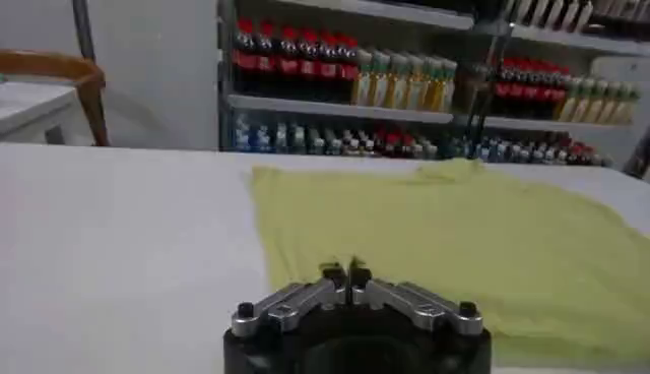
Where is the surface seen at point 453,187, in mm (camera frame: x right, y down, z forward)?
(198, -6, 520)

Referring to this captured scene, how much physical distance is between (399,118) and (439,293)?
3.687ft

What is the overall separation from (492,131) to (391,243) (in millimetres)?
1559

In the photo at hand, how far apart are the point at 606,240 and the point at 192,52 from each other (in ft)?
5.61

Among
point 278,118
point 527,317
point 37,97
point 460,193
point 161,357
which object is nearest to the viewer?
point 161,357

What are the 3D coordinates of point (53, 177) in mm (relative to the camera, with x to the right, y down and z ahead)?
(-325, -17, 396)

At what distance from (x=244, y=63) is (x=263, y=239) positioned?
979 millimetres

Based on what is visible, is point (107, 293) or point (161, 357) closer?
point (161, 357)

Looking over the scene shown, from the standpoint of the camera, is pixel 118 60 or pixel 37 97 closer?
pixel 37 97

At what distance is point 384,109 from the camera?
4.273 ft

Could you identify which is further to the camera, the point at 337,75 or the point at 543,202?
the point at 337,75

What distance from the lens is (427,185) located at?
1.673 feet

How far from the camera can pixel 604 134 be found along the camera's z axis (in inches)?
89.29

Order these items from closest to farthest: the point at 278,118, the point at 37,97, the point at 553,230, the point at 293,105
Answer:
the point at 553,230 < the point at 37,97 < the point at 293,105 < the point at 278,118

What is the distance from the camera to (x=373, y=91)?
1290mm

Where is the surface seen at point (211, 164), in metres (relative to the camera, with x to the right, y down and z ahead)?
(-0.165, -0.039, 0.485)

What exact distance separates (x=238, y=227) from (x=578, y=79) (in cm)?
173.9

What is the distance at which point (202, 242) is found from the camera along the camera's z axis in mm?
321

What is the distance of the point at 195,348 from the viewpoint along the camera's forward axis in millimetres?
219

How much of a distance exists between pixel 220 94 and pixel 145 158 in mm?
666

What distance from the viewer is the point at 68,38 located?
4.911ft

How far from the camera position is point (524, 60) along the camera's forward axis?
1459 mm

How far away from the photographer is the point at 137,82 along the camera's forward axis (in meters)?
1.63
